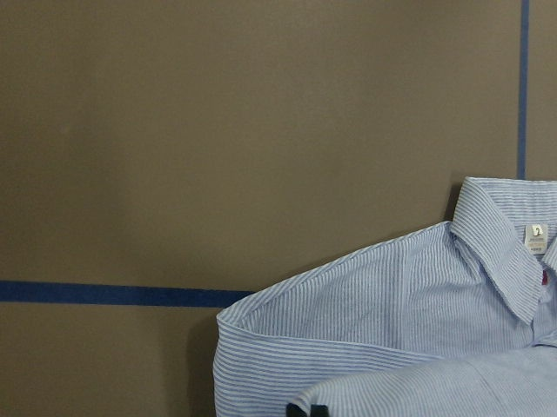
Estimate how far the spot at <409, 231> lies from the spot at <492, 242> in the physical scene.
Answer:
They're about 0.068 m apart.
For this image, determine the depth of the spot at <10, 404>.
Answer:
0.186 m.
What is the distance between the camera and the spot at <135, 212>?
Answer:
Estimated at 0.212 m.
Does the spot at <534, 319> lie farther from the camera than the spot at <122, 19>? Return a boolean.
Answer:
true
